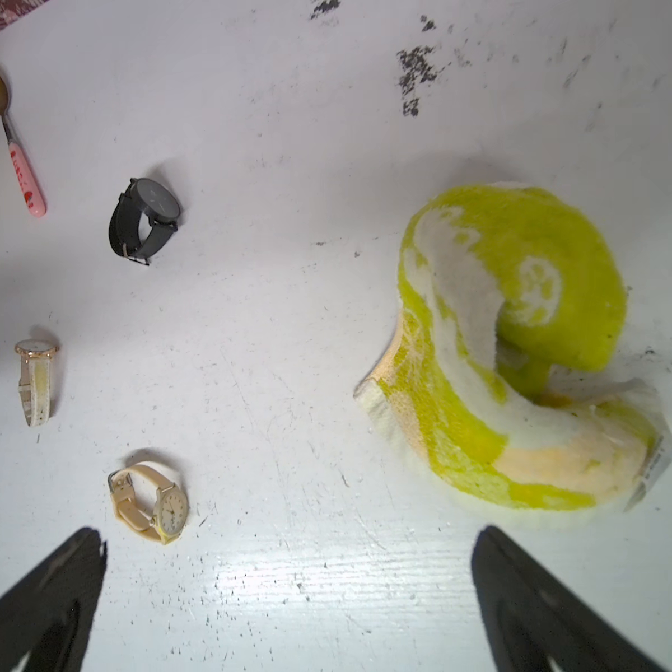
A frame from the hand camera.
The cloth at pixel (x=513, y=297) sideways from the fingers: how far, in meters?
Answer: right: 0.082 m
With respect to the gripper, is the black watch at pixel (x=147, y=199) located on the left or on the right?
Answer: left
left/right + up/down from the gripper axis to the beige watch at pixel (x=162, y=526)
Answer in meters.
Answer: left: 0.096 m, down: 0.161 m
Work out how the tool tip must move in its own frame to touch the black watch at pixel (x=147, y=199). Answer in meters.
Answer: left: 0.112 m, up: 0.043 m, forward: 0.242 m
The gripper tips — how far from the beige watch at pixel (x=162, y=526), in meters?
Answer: around 0.228 m
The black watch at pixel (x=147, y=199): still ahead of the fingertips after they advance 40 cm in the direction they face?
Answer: no
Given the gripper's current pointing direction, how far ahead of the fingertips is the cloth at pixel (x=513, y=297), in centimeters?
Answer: around 6.8 cm
